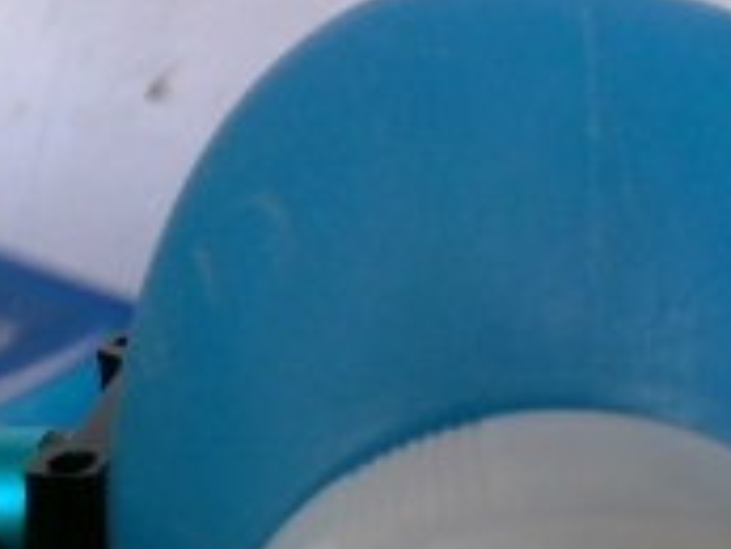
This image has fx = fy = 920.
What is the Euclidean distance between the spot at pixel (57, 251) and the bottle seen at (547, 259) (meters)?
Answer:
Approximately 0.344 m.
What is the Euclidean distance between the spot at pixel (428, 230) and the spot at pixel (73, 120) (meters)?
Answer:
Approximately 0.329 m.
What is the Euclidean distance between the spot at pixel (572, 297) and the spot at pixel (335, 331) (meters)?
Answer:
Approximately 0.022 m.
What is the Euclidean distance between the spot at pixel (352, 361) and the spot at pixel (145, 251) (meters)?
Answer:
Approximately 0.324 m.
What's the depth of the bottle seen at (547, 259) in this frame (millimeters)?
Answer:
Approximately 84 mm.
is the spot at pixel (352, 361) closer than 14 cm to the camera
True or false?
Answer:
True.
